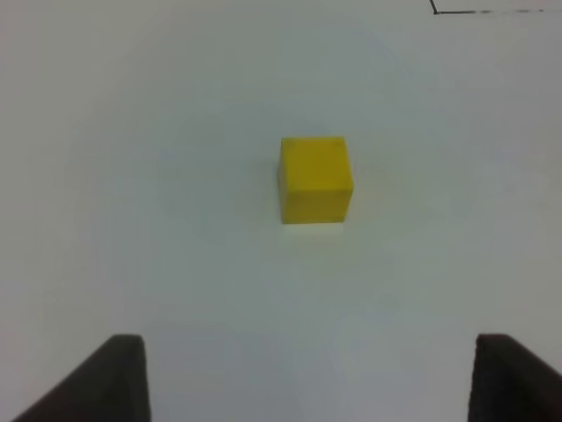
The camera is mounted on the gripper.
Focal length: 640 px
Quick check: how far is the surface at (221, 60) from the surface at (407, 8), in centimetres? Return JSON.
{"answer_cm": 16.5}
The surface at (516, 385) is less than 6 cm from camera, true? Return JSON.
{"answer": false}
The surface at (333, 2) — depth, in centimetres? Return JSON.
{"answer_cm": 52.1}
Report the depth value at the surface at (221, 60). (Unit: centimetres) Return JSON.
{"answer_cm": 47.6}
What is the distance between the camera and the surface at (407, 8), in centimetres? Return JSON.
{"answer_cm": 52.3}
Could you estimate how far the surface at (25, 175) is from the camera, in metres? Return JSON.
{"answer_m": 0.410}
